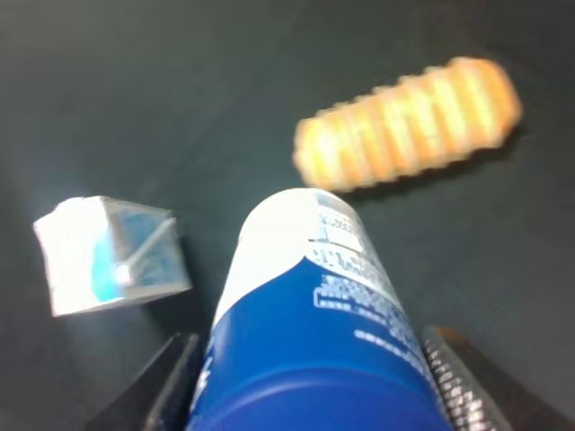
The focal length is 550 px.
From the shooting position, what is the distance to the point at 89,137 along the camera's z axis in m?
0.45

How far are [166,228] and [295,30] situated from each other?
18.0cm

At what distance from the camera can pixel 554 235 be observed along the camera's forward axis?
14.69 inches

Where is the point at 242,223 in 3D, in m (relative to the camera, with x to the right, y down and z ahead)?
(-0.036, 0.005, 0.416)

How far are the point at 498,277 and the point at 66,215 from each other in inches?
11.12

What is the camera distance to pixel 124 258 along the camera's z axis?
1.094ft

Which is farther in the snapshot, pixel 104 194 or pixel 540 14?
pixel 104 194

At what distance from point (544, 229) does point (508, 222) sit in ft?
0.08

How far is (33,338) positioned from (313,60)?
31.1 cm

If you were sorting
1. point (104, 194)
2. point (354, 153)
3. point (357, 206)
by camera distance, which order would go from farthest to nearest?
point (104, 194) > point (357, 206) > point (354, 153)

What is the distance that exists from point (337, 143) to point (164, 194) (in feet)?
0.48

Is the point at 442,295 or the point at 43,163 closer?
the point at 442,295

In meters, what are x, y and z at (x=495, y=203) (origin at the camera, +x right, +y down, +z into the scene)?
(0.143, -0.009, 0.382)

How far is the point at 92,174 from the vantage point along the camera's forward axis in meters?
0.44

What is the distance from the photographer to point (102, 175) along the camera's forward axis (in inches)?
17.33

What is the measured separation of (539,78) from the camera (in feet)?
1.26

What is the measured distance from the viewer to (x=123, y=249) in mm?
336

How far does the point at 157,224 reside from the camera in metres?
0.40

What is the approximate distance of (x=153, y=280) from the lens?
366 millimetres

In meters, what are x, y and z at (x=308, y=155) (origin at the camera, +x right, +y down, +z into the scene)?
(0.013, -0.042, 0.377)

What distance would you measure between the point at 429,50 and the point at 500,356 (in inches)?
8.70

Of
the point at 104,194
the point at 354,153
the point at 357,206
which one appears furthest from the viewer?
the point at 104,194

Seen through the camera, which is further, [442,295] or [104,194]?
[104,194]
